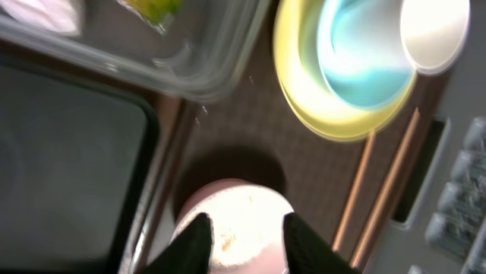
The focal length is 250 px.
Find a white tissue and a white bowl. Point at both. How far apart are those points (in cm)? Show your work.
White tissue: pixel (46, 11), depth ≈ 14.4 cm
White bowl: pixel (238, 217), depth ≈ 25.5 cm
Difference in the image plane ≈ 19.1 cm
Depth difference = 25.5 - 14.4 = 11.1 cm
Distance = √(difference in the image plane² + depth difference²) = √(19.1² + 11.1²) = 22.1 cm
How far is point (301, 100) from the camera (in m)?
0.25
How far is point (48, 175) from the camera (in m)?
0.19
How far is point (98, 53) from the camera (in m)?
0.18
